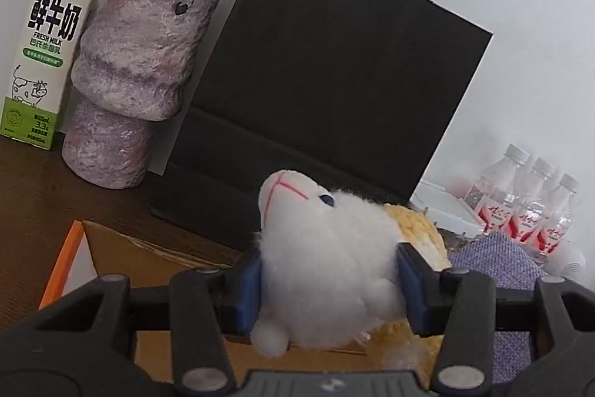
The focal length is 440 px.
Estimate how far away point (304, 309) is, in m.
0.11
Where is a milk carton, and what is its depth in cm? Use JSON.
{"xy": [44, 55], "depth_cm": 40.3}
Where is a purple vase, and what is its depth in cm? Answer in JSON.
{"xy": [133, 79], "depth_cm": 40.0}
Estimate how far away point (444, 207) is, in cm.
51.7
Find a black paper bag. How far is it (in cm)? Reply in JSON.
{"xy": [338, 79], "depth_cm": 44.1}
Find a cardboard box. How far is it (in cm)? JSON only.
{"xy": [71, 267], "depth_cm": 23.0}
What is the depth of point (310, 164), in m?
0.46
